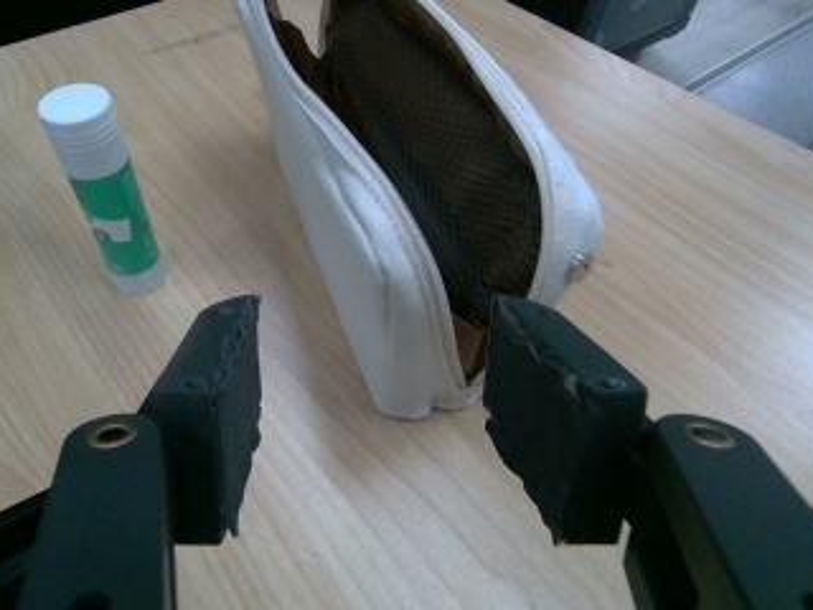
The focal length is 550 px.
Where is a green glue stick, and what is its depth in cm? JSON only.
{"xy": [105, 191], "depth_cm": 21.5}
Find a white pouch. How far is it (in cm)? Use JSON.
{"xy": [402, 214], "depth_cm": 16.1}
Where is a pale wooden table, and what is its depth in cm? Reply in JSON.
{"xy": [735, 268], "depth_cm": 28.0}
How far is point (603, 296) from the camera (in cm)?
26.8
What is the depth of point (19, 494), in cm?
20.6
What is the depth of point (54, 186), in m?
0.31
